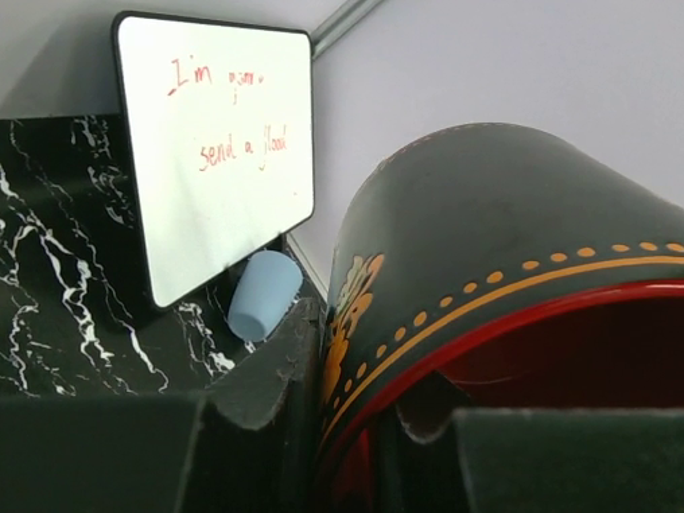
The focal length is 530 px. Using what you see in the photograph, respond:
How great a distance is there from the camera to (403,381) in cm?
8.1

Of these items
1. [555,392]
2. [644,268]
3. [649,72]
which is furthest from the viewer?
[649,72]

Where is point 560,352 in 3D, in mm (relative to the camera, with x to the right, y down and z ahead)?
(68, 29, 161)

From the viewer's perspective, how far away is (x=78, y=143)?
62.1cm

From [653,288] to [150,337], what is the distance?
22.26 inches

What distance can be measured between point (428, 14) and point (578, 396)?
726 millimetres

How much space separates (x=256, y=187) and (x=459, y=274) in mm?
647

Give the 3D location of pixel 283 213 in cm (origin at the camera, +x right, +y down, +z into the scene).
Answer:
(-8.9, -6.6, 80.2)

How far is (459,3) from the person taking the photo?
29.00 inches

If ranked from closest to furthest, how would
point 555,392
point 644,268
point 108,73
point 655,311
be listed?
point 644,268, point 655,311, point 555,392, point 108,73

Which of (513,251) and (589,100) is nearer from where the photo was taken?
(513,251)

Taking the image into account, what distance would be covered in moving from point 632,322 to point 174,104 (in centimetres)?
50.1

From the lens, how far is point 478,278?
0.086 metres

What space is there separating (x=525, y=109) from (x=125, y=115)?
1.762 ft

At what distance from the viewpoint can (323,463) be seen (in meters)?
0.086

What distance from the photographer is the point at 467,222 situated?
101 mm

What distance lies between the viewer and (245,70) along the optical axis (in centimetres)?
65.3

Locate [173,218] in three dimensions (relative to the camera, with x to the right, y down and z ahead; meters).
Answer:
(-0.180, -0.041, 0.564)

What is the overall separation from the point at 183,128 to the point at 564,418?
0.575m

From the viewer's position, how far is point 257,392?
81 millimetres

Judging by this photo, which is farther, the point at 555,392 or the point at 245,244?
the point at 245,244

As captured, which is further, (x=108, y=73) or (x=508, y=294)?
(x=108, y=73)

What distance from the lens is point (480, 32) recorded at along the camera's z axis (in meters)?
0.737
